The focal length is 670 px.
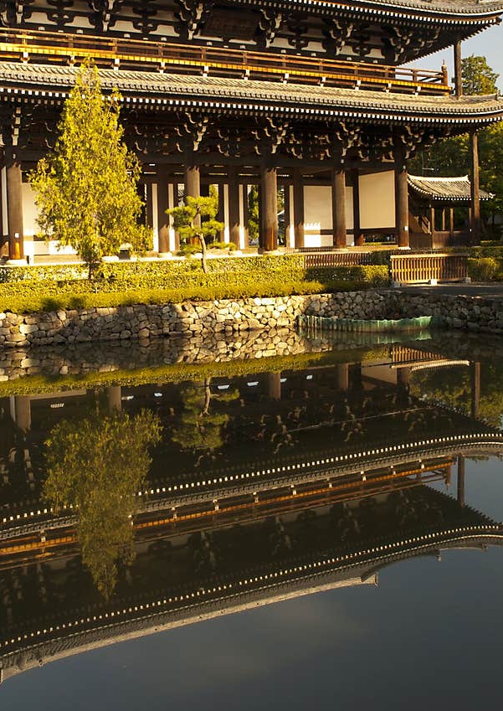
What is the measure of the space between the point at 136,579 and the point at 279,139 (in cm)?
2147

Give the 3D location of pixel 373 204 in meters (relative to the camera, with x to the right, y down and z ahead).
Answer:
(5.41, -6.71, 29.68)

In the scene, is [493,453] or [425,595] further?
[493,453]

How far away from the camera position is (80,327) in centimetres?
1958

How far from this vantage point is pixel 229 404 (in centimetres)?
1231

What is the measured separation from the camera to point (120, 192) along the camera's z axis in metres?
19.5

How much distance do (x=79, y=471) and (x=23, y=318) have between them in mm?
11241

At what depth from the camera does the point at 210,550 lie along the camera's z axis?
21.8 feet

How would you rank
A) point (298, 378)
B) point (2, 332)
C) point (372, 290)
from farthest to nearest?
point (372, 290) → point (2, 332) → point (298, 378)

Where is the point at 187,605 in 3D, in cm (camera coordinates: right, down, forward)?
(-54, 203, 570)

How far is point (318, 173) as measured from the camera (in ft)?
95.0

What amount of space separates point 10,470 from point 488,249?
22.1 metres

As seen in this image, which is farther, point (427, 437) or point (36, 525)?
point (427, 437)

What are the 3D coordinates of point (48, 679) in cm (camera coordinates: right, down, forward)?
(-142, 224, 482)

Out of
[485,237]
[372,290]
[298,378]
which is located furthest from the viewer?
[485,237]

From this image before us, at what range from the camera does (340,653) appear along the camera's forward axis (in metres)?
5.09

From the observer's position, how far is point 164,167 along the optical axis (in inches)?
1013

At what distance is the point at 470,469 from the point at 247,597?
4.19 m

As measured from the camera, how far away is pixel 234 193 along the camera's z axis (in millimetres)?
27835

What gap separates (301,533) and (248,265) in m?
17.0

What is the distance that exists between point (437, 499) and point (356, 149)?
74.3ft

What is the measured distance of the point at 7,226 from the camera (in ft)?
73.1

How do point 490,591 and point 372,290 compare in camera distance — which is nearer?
point 490,591
